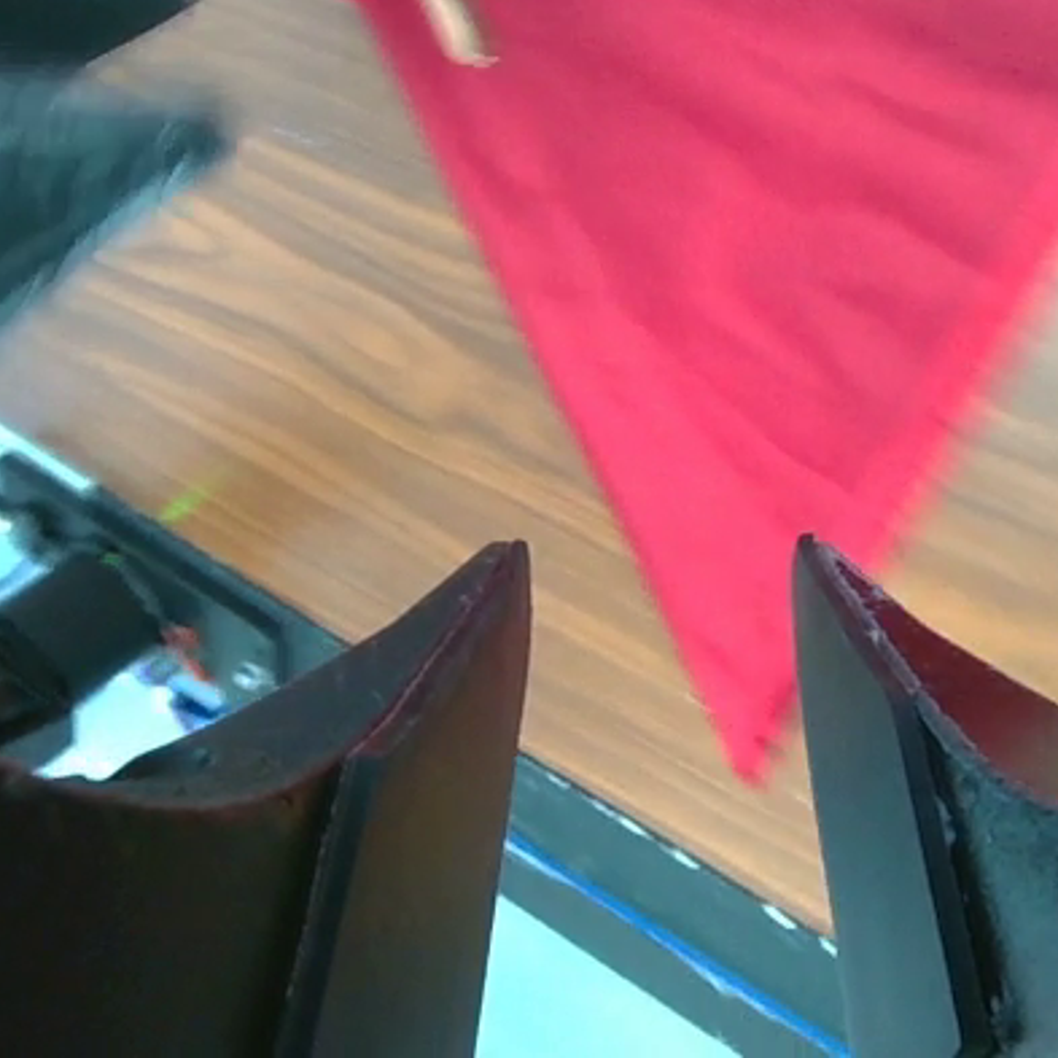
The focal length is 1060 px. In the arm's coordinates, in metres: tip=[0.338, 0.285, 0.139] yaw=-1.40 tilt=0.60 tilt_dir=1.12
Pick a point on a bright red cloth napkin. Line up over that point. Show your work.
Bright red cloth napkin: pixel (835, 22)
Spot straight below the gripper: (927, 262)
Offset right in the picture ≈ -0.026 m
Offset up in the picture ≈ 0.050 m
Picture right, in the arm's axes = (cos(yaw), sin(yaw)) = (cos(-1.40), sin(-1.40)) = (0.170, -0.985)
Picture up, in the arm's axes = (-sin(yaw), cos(yaw)) = (0.985, 0.170)
Move = offset right × picture right + offset up × picture up = -0.026 × (0.170, -0.985) + 0.050 × (0.985, 0.170) = (0.045, 0.034) m
Goal = tip + move = (0.338, 0.285) + (0.045, 0.034) = (0.383, 0.319) m
Distance to move = √(0.045² + 0.034²) = 0.056 m
Lined up before moving (within 0.02 m)? 0.056 ≥ 0.02, so no
